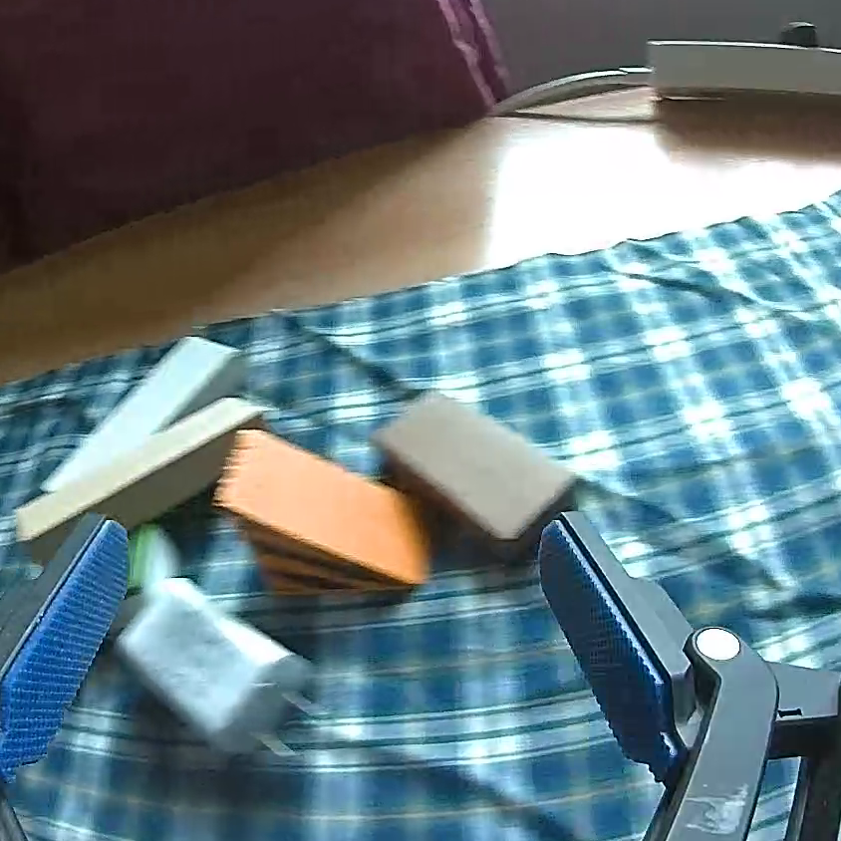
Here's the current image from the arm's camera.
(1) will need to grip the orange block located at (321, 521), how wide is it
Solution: 36mm.
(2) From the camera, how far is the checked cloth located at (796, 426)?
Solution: 146mm.
